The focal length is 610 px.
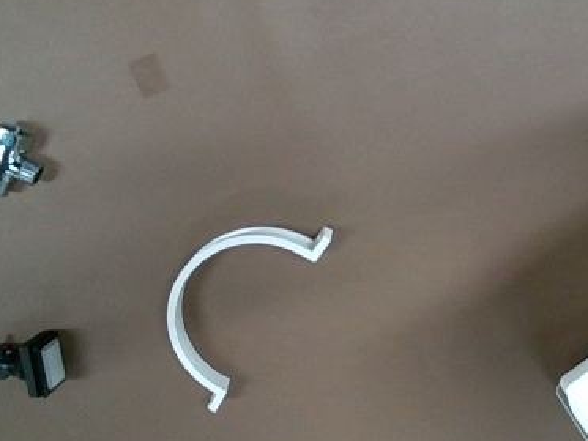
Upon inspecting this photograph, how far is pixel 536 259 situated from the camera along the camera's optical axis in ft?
1.72

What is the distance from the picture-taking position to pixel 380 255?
0.53m

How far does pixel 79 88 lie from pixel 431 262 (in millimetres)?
323

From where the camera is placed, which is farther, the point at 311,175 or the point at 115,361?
the point at 115,361

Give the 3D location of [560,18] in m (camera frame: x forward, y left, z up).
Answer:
(0.473, -0.215, 0.164)

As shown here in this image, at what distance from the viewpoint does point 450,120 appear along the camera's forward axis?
0.50 meters

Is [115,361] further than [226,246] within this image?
Yes

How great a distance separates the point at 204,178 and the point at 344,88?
0.454ft

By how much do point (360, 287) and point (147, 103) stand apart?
0.772 feet

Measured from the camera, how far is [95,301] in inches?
21.97

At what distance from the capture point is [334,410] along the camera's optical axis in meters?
0.57

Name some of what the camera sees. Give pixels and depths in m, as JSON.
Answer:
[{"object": "white curved strip", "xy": [177, 309], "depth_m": 0.541}, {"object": "small metal fitting", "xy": [13, 159], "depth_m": 0.516}]

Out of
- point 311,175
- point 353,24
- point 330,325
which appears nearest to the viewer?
point 353,24

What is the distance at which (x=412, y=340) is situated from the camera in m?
0.55

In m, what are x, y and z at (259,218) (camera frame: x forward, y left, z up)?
(0.530, 0.028, 0.002)

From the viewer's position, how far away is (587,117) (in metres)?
0.49

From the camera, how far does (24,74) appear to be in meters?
0.51

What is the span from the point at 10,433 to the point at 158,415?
0.14 metres
